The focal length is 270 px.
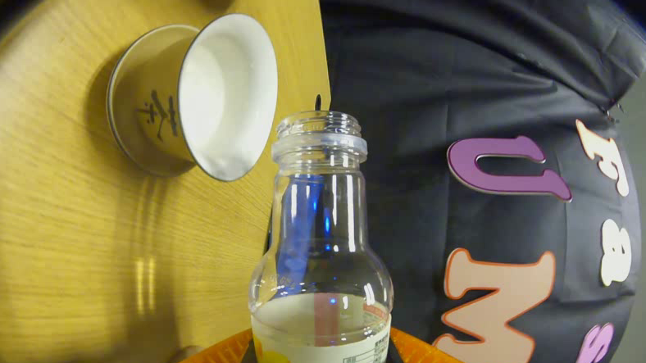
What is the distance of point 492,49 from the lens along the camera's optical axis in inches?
23.61

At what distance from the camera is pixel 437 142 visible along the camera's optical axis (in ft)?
2.108

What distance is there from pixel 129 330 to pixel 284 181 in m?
0.168

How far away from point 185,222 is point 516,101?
0.911 metres

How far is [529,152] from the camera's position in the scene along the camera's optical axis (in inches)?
22.60

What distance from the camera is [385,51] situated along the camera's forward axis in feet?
2.294

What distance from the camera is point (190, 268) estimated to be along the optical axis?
0.669 feet

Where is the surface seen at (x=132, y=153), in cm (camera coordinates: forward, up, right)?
(12.1, 2.3, -10.9)

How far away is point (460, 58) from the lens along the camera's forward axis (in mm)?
641

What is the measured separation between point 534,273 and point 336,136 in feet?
2.219

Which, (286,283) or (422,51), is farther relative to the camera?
(422,51)

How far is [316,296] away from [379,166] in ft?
1.911

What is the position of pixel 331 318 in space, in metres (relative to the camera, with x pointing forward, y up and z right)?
(0.081, -0.055, 0.003)

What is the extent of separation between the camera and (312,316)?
0.267 ft

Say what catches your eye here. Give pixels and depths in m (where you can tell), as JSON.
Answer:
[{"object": "white teacup", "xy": [212, 107], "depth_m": 0.158}, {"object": "clear water bottle", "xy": [320, 242]}]

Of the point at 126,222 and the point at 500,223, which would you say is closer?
the point at 126,222

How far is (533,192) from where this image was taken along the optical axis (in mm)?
489

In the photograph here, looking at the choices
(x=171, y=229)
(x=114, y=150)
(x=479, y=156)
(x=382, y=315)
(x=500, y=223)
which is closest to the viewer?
(x=382, y=315)
